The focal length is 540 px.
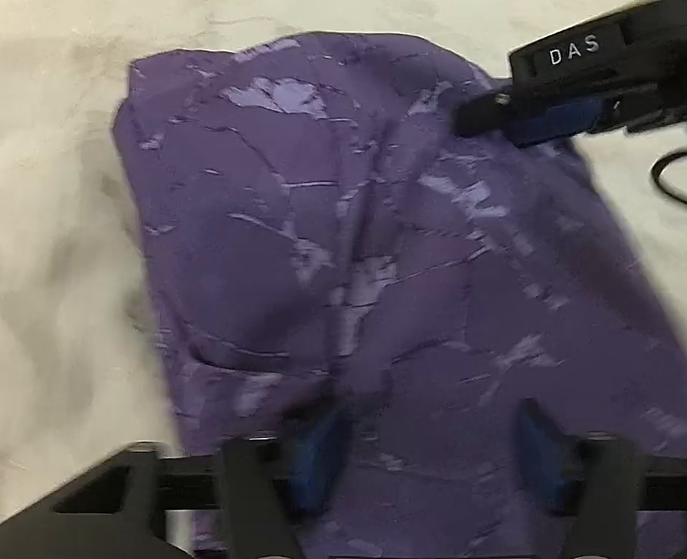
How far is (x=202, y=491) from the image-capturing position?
0.296 feet

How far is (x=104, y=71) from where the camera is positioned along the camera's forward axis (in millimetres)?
241

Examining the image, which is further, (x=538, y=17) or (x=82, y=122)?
(x=538, y=17)

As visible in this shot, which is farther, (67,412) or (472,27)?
(472,27)

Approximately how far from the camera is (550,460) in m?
0.090

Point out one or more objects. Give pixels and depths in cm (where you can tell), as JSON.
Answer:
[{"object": "purple patterned garment", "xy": [364, 238]}, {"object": "cream bedspread", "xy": [38, 93], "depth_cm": 22.1}]

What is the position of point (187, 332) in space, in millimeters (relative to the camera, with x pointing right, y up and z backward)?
(-46, -15, -152)

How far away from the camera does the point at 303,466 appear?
0.296ft

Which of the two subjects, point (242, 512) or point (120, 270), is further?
point (120, 270)

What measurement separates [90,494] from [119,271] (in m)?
0.125

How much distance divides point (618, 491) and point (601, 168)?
30.2 cm

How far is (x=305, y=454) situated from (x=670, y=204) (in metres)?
0.347

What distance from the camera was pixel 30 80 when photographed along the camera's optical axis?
0.222 metres

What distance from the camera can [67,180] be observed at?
0.205 m

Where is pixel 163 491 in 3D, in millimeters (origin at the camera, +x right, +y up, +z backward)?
(-33, -36, -86)

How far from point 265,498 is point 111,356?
0.389 feet

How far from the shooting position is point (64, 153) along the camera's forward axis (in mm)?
211

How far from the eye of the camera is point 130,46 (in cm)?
25.4
